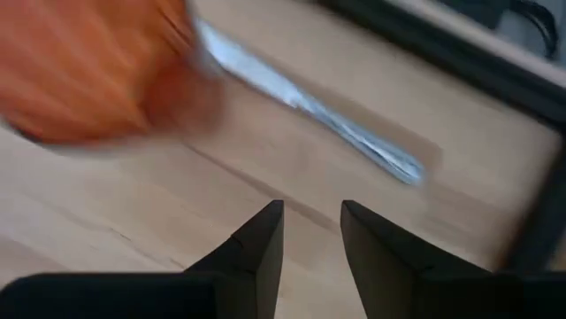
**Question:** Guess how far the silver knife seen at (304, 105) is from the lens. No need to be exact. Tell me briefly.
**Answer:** 0.23 m or so.

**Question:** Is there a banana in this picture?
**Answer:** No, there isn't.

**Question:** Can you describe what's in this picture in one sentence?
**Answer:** A silver knife lies on a light wooden surface next to a blurry orange object, with dark gripper fingers at the bottom and a black edge on the right.

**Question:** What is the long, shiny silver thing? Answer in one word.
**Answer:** Knife

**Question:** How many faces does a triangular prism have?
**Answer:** Five faces

